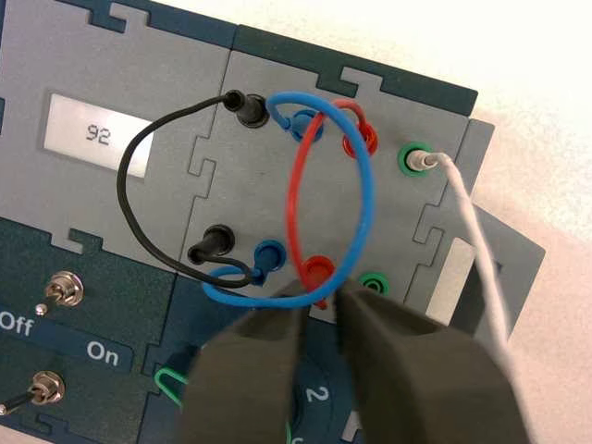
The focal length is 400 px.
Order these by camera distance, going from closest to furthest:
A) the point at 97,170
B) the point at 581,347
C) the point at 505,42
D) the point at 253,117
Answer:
the point at 253,117, the point at 97,170, the point at 505,42, the point at 581,347

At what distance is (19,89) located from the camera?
6.76 inches

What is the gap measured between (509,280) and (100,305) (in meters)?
0.18

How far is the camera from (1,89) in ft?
0.57

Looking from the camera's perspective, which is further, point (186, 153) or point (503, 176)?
point (503, 176)

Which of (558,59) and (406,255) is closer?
(406,255)

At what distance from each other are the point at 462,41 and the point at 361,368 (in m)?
0.20

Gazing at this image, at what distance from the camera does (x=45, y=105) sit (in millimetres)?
172

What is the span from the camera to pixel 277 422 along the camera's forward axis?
0.07 metres

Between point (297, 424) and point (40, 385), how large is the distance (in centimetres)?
12.5

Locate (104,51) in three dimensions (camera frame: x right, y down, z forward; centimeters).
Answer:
(-8.1, -7.2, 16.5)

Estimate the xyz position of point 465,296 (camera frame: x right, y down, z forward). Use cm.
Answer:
(7.9, 3.5, 18.2)

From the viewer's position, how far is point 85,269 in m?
0.18

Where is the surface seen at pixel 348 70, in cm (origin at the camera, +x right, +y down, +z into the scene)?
(2.1, -6.0, 15.6)

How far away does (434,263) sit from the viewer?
0.17m

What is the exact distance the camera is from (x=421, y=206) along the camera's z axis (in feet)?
0.53

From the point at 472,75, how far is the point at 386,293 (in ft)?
0.48

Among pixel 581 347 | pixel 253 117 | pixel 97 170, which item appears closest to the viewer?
pixel 253 117

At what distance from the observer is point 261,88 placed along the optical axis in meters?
0.16

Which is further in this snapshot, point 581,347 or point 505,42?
point 581,347

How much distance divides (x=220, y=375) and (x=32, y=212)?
15.6 cm

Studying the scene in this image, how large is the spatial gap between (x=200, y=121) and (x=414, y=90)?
0.291 feet

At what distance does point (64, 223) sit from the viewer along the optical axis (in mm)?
180
